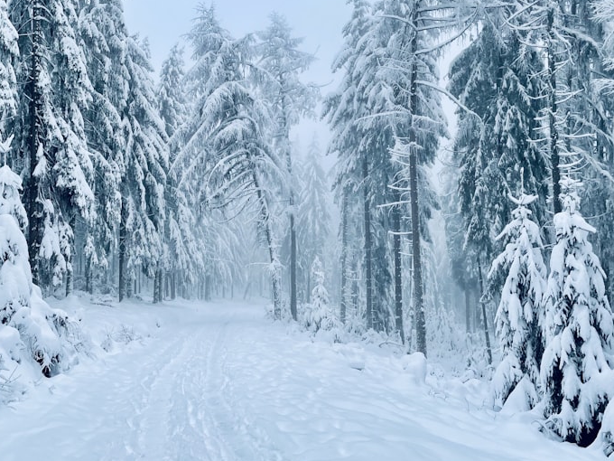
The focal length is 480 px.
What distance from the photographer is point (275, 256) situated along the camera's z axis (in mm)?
22491

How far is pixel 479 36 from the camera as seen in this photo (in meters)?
16.2

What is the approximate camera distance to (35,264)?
15385 millimetres

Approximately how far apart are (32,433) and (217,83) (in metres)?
19.3

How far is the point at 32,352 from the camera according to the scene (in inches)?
351

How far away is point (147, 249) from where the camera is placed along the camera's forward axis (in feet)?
80.8

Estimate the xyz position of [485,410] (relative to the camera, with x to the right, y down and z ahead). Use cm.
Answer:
(300, 306, 879)

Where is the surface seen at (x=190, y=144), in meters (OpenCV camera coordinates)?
(-5.55, -4.12, 22.08)

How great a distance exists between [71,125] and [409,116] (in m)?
12.2

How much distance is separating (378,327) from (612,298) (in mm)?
10638

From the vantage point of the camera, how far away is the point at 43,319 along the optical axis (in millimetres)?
9436

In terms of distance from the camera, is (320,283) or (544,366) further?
(320,283)

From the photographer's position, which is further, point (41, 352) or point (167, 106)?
point (167, 106)

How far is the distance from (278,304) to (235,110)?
9649mm

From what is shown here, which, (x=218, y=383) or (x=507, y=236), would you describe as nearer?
(x=218, y=383)

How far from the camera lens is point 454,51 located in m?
16.3

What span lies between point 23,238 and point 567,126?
1536cm

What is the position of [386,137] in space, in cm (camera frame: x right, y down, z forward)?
(326, -393, 2041)

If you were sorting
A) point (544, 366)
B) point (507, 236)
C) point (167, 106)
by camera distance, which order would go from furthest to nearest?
point (167, 106) > point (507, 236) > point (544, 366)

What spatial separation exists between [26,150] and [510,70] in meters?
16.2

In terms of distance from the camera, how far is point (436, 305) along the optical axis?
48.8 meters

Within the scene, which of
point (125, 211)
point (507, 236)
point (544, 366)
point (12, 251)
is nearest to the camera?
point (544, 366)

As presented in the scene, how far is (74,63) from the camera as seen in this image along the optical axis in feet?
50.9
